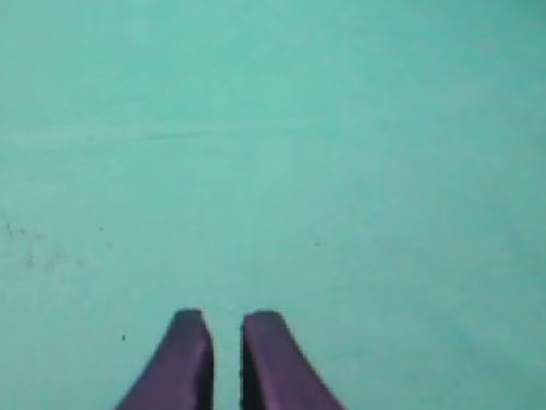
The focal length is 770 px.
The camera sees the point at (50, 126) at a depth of 41 centimeters.
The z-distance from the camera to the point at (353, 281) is 32 centimeters.
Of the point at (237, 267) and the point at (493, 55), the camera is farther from the point at (493, 55).
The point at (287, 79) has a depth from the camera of 43 centimeters.
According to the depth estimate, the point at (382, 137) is 38 centimeters from the camera.
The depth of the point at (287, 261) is 33 centimeters.
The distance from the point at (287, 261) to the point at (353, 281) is 3 centimeters.
